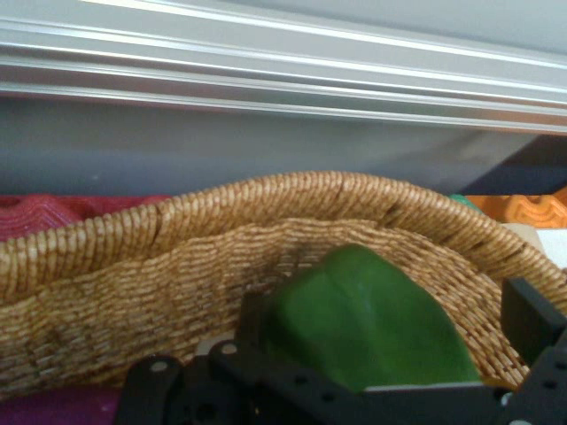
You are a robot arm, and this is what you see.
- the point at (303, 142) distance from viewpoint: 636 mm
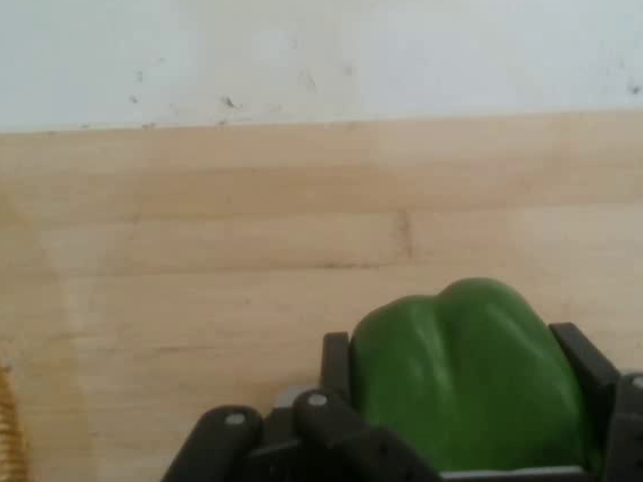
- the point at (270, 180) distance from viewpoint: 294 mm
